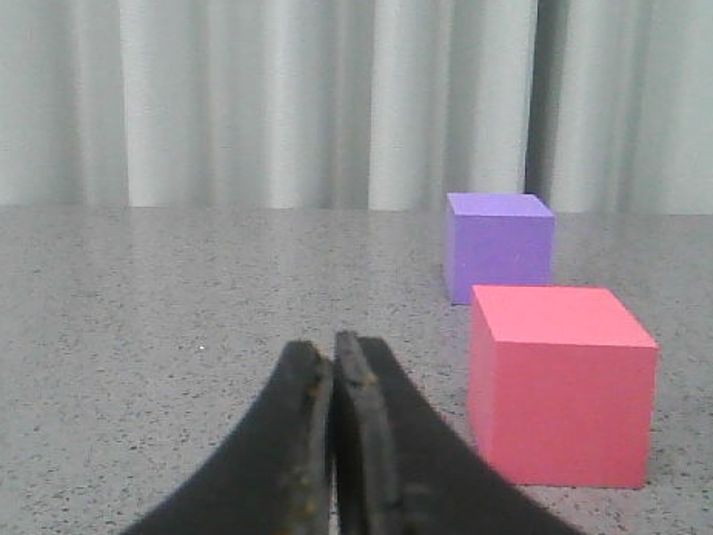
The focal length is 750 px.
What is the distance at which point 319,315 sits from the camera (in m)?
0.46

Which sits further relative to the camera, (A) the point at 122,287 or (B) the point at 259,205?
(B) the point at 259,205

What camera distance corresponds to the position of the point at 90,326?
439 mm

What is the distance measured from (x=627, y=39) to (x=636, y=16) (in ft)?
0.07

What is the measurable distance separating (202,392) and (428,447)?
0.30 m

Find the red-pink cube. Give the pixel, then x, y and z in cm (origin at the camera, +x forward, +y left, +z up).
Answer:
[559, 381], at (28.8, -7.5, -4.2)

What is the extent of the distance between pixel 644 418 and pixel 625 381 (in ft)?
0.06

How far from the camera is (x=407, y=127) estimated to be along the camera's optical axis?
69.5 cm

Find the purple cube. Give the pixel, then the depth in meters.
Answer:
[499,247], 0.473 meters

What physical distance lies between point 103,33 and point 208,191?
17.5 cm

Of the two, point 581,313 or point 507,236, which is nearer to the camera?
point 581,313

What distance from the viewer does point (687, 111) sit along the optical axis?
70.8cm

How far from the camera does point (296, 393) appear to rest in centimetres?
9.9

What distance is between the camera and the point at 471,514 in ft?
0.24

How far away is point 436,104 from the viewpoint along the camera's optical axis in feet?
2.30

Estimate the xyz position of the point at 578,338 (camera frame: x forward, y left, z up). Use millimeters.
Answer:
(287, -82, -26)

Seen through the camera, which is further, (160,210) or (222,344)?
(160,210)

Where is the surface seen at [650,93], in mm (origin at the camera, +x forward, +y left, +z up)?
(715, -276, 164)

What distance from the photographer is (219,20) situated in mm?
681
